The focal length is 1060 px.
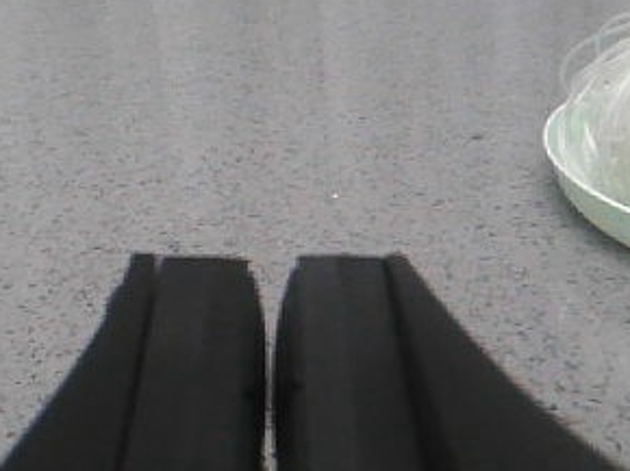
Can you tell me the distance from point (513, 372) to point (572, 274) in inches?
2.49

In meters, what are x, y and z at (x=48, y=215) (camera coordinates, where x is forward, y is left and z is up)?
(0.416, 0.104, 0.007)

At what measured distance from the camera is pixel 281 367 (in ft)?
0.345

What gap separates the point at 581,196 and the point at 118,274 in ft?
0.532

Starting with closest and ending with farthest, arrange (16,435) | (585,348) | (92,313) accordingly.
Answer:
(16,435) → (585,348) → (92,313)

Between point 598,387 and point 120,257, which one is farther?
point 120,257

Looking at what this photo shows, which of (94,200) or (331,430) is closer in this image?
(331,430)

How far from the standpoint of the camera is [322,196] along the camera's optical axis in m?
0.423

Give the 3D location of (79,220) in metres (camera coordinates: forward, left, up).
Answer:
(0.413, 0.091, 0.006)

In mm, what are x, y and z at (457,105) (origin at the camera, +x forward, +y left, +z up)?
(515, -69, 63)

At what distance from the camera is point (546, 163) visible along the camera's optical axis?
17.45 inches

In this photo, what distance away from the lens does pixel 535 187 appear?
42.3cm

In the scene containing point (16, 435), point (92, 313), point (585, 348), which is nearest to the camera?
point (16, 435)

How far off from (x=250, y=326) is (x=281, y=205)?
0.315 meters

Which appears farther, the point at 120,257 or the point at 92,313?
the point at 120,257

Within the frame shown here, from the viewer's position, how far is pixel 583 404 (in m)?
0.295

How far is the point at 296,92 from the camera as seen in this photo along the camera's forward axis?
542mm

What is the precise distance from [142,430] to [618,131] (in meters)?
0.313

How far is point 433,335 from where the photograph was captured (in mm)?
99

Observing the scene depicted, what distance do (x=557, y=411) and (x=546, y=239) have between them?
101 millimetres

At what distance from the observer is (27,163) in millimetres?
467

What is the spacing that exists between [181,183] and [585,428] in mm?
209

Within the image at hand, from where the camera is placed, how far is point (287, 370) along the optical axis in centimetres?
10.2
